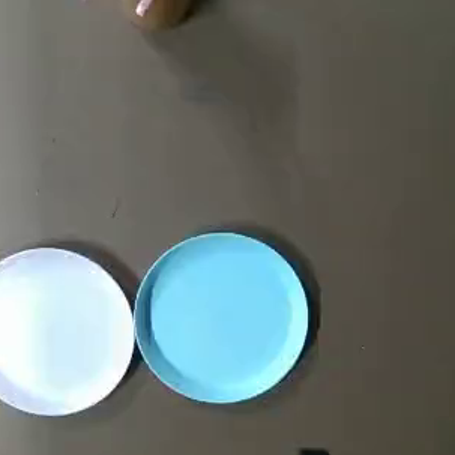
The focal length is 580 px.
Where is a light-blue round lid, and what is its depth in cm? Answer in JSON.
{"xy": [222, 302], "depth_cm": 62.7}
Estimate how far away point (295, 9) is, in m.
0.591
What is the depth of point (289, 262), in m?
0.622
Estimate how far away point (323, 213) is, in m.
0.615
